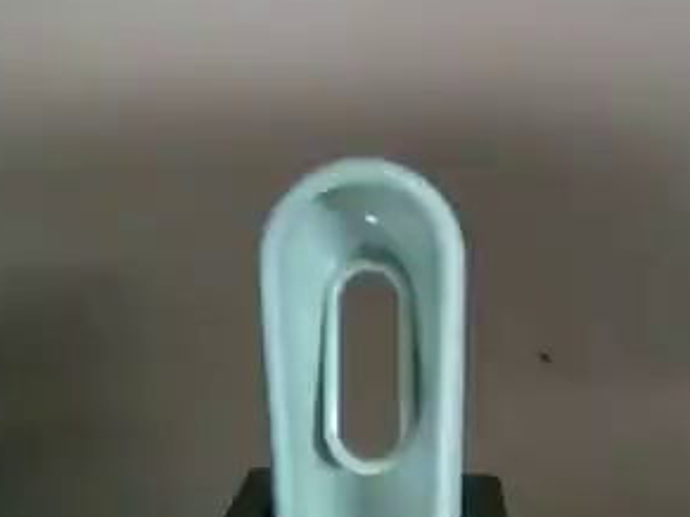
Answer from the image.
How much distance separates the camera from point (665,22)? (Unit: cm) Return JSON.
Answer:
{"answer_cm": 28.1}
Estimate depth: point (117,60). (Unit: cm) Return JSON.
Answer:
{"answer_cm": 30.9}
Compute the norm of the vector from point (86,292) to point (354,81). (Unit: cm) Return JSON.
Answer:
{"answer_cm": 12.1}
What's the depth of point (86,292) in this frame? (Unit: cm) Return JSON.
Answer:
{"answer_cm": 33.3}
Is point (444,342) more than 40cm from where the picture was taken? Return JSON.
Answer:
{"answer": false}
Range to point (103,24)? (Unit: cm) Return JSON.
Answer:
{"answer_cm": 30.7}
Point (354,81) is how far from the camera? (Unit: cm) Return JSON.
Answer:
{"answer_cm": 30.0}
